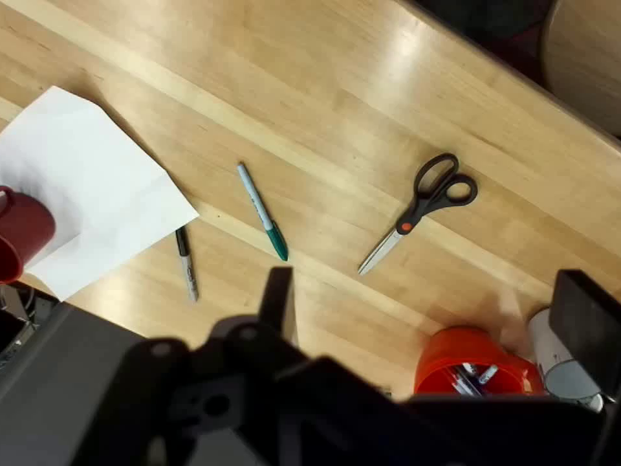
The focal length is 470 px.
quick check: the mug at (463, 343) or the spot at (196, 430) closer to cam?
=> the spot at (196, 430)
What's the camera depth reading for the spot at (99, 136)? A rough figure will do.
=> approximately 553 millimetres
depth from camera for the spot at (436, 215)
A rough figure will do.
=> approximately 552 millimetres
